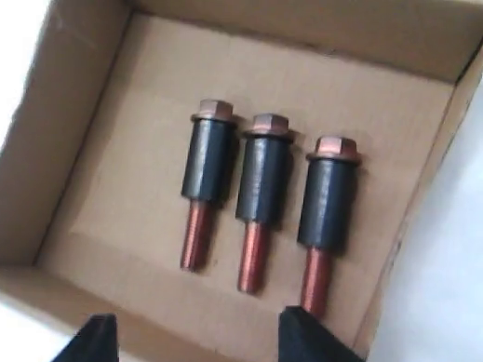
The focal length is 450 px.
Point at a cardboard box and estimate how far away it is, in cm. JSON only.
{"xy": [72, 234], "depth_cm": 21.7}
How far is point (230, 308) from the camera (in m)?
0.19
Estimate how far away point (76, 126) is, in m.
0.21
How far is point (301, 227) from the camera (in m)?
0.18
